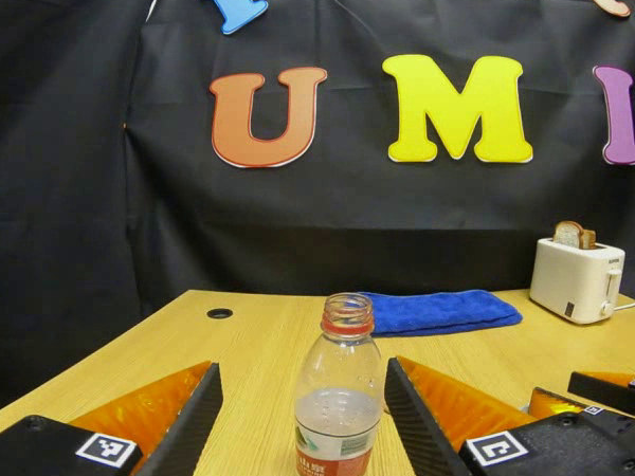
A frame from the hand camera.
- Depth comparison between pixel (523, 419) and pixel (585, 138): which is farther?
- Pixel (585, 138)
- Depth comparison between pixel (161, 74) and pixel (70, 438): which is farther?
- Pixel (161, 74)
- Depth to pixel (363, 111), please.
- 67.8 centimetres
